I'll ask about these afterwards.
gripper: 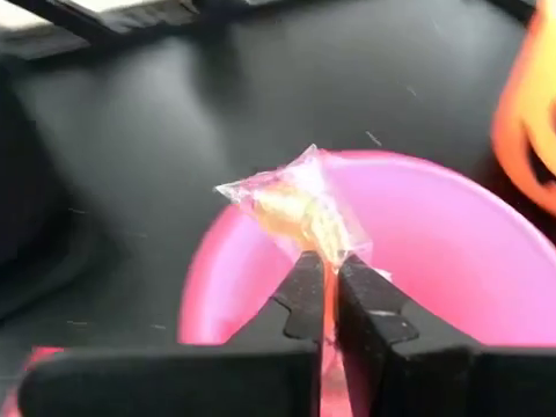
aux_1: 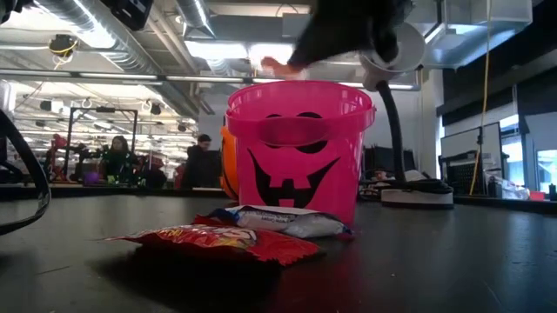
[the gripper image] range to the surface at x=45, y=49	0.44 metres
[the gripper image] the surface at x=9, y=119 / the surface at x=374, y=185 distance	0.21 metres
